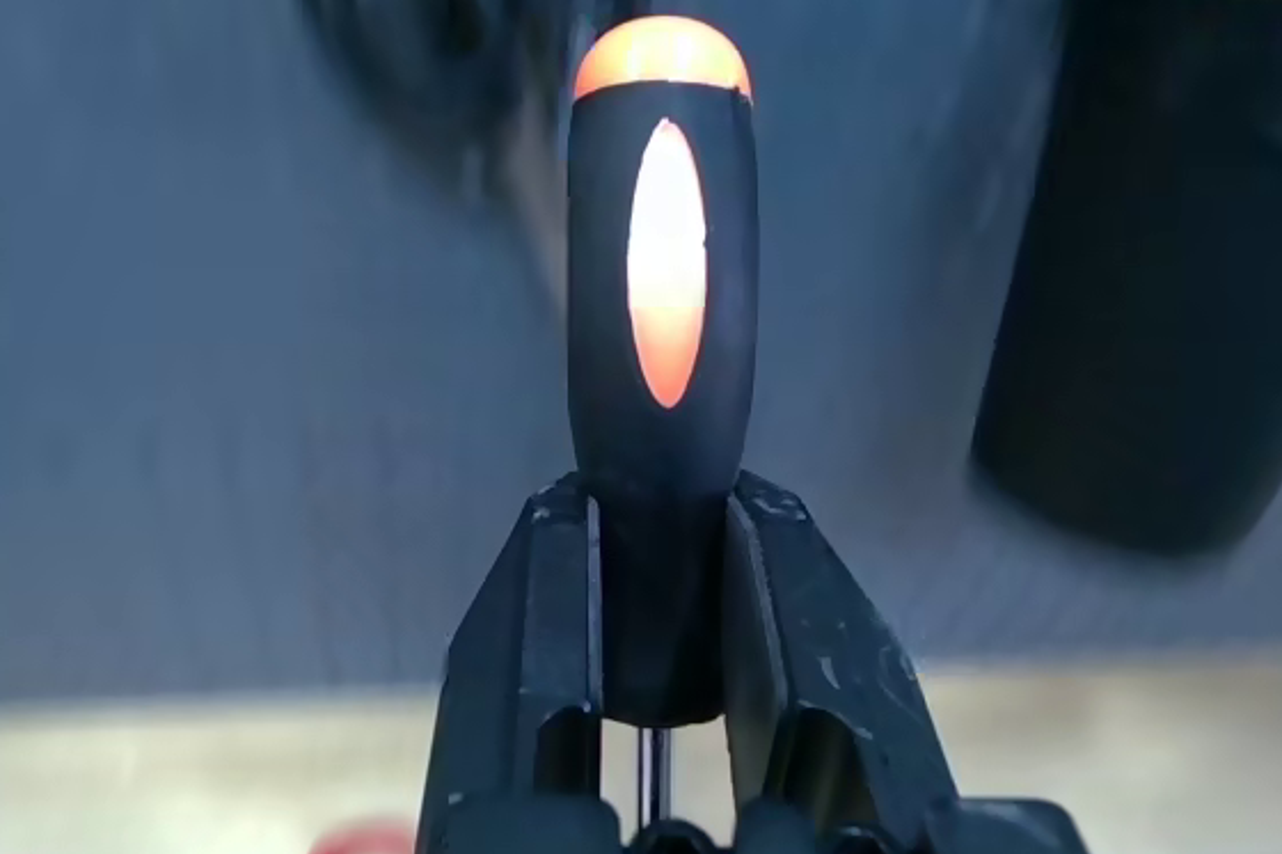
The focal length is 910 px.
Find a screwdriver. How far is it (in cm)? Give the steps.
Position in the image: (665, 168)
Opposite edges: (568, 398), (749, 398)
Apparent size = 749 − 568 = 181 px
True size ≈ 2.1 cm
Depth = focal length × true size ÷ apparent size = 910 × 2.1 ÷ 181 = 10.6 cm
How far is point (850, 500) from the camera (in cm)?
32.2
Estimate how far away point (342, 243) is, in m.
0.231
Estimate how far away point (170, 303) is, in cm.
23.5
